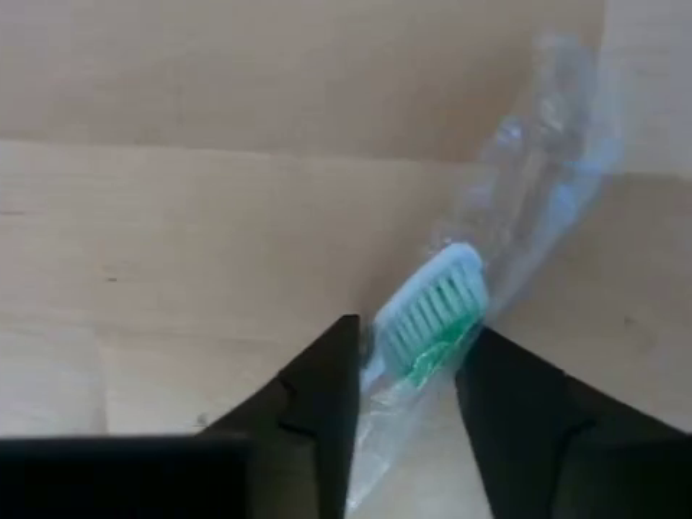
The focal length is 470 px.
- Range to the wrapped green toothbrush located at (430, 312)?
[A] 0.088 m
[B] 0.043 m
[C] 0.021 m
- A
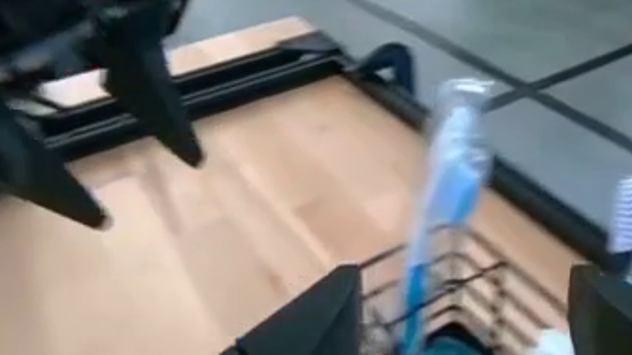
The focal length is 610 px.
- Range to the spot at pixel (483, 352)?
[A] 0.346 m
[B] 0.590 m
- A
